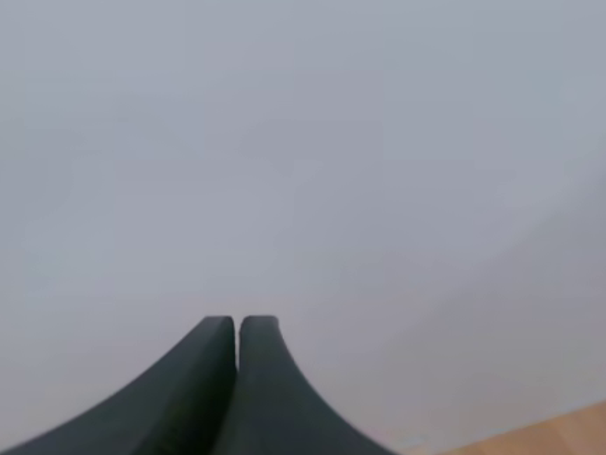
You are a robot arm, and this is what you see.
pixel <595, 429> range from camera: 572 millimetres.
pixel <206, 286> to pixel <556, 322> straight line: 307 millimetres.
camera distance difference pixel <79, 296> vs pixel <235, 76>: 59 millimetres.
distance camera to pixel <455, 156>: 336 millimetres.
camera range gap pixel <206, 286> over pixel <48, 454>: 288 millimetres.
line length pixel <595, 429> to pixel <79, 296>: 536 millimetres.
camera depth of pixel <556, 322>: 468 millimetres.
